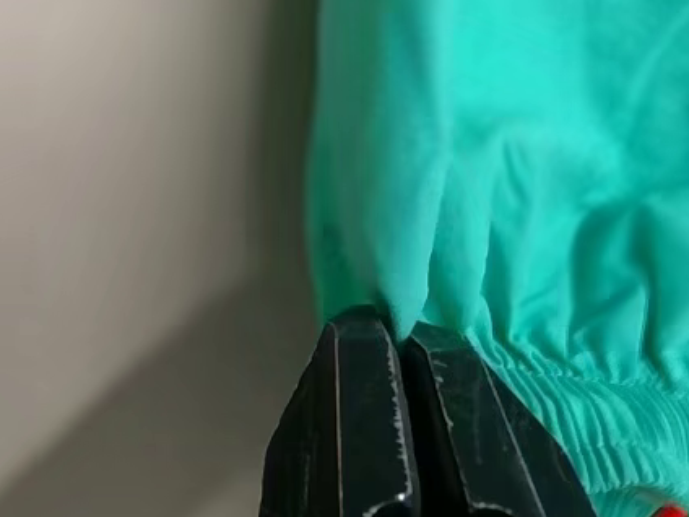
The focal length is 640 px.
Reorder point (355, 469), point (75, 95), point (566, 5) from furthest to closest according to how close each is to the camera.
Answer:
1. point (566, 5)
2. point (75, 95)
3. point (355, 469)

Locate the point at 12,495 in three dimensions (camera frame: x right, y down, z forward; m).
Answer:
(-0.050, 0.036, 0.094)

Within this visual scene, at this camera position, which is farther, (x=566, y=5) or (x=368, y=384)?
(x=566, y=5)

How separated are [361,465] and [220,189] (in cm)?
6.7

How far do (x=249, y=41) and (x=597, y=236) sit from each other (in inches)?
3.11

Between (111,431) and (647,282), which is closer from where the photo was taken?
(111,431)

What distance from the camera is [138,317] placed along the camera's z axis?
0.105 meters

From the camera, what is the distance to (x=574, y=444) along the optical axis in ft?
0.363

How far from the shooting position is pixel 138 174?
0.104 m

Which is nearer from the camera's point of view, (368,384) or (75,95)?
(368,384)

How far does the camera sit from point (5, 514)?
0.307 ft

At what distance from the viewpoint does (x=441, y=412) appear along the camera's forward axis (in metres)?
0.067

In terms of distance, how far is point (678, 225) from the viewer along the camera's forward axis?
137 millimetres

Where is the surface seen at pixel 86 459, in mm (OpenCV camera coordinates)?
(-41, 32, 100)

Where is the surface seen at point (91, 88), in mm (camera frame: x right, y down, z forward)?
(-38, -26, 99)

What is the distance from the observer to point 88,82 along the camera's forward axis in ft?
0.322

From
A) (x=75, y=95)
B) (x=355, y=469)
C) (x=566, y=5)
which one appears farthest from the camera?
(x=566, y=5)

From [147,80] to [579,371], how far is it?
9.4 centimetres

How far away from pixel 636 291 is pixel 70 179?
0.356ft

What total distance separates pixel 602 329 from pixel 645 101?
0.050 metres

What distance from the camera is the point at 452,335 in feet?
0.260

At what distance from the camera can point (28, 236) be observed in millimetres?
94

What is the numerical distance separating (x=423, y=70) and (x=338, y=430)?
49mm
